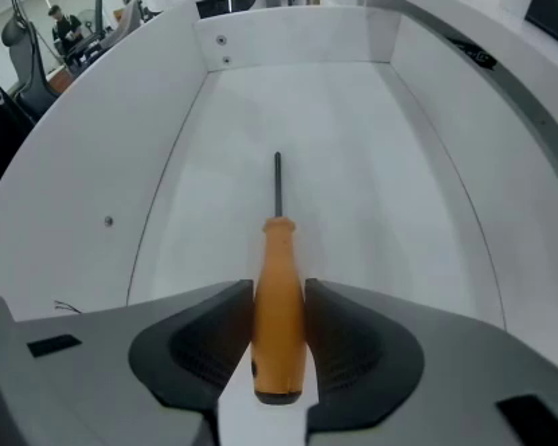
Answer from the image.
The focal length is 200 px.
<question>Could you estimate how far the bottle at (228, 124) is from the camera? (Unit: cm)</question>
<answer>Bottle not visible.</answer>
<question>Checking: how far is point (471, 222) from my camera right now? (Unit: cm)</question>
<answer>12.7 cm.</answer>
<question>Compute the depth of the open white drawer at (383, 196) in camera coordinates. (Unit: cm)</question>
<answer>14.6 cm.</answer>
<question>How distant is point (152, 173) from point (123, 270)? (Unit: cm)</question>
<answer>8.8 cm.</answer>
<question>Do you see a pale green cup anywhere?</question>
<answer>No.</answer>
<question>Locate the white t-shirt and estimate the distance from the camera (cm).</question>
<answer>Not in view.</answer>
